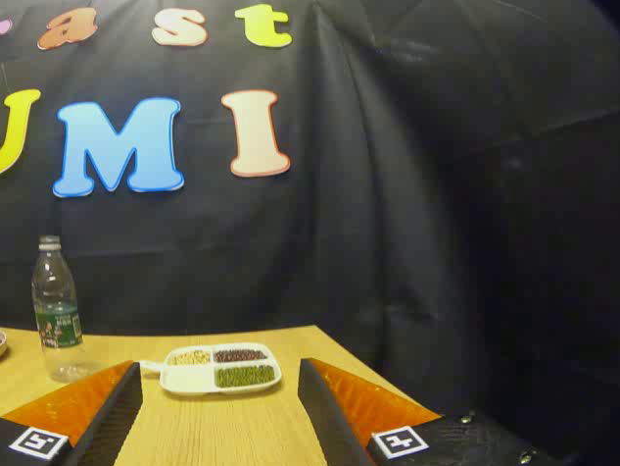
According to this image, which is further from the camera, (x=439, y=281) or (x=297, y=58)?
(x=297, y=58)

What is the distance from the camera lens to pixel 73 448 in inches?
2.06

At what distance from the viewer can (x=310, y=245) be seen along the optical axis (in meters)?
0.812

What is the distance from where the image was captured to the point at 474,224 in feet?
2.136

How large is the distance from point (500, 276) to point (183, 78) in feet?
3.141

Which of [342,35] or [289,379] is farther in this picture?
[342,35]

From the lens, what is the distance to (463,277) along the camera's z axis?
26.60 inches

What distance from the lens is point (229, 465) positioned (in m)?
0.184

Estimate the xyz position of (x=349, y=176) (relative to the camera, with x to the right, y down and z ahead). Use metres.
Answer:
(0.103, -0.162, 0.802)

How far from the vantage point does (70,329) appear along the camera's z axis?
0.306 metres

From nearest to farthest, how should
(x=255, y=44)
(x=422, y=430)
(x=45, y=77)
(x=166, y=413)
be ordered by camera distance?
(x=422, y=430) < (x=166, y=413) < (x=45, y=77) < (x=255, y=44)

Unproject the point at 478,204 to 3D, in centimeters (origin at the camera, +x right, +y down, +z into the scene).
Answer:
(37.8, -7.0, 63.9)

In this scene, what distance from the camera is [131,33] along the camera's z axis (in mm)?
694

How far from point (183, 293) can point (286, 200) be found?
36.0cm

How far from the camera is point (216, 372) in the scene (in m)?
0.340

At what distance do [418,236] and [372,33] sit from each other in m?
0.680

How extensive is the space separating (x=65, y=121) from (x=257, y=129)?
51.4 cm

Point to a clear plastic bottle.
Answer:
(57, 311)
